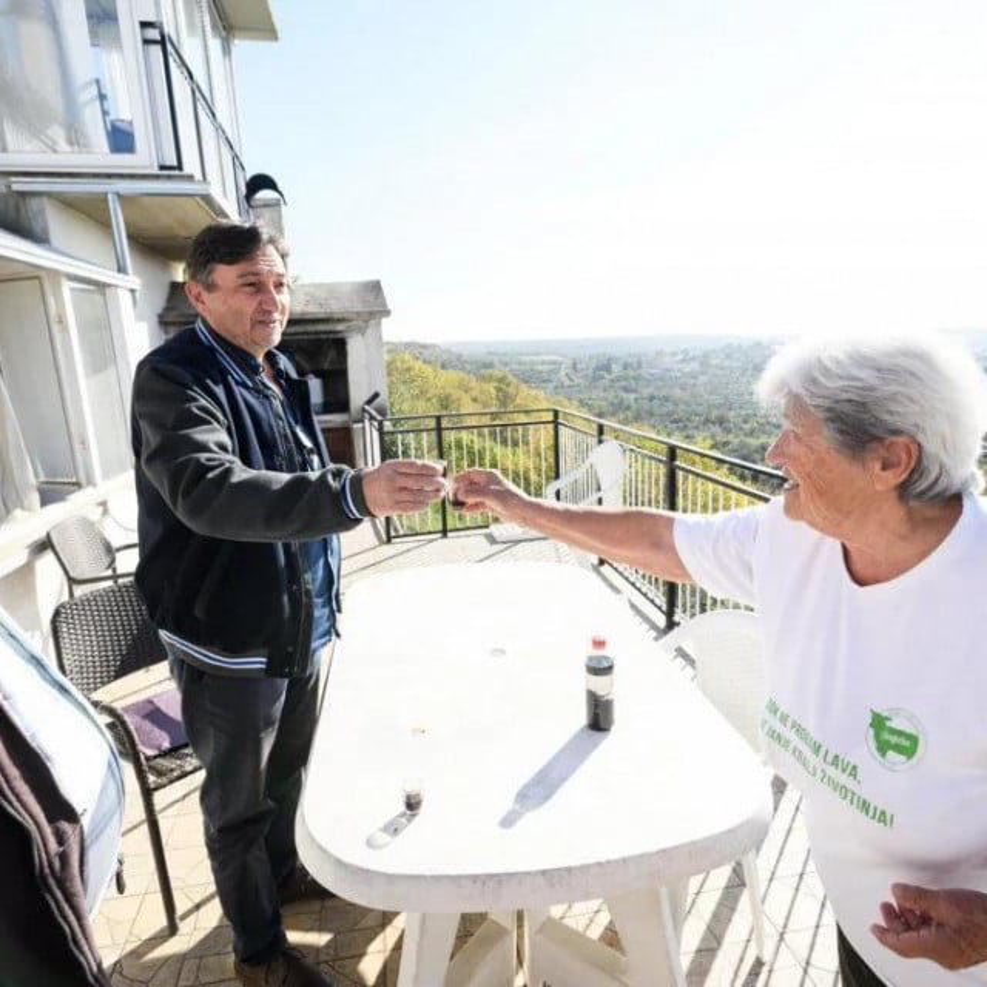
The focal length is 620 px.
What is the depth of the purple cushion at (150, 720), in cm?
204.6
